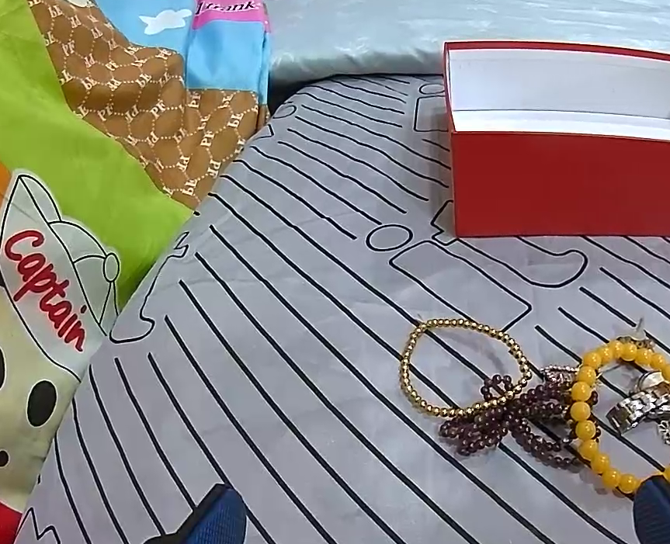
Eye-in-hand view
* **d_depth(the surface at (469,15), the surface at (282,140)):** 0.113 m
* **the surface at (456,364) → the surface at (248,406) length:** 0.096 m
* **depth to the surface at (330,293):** 0.249 m
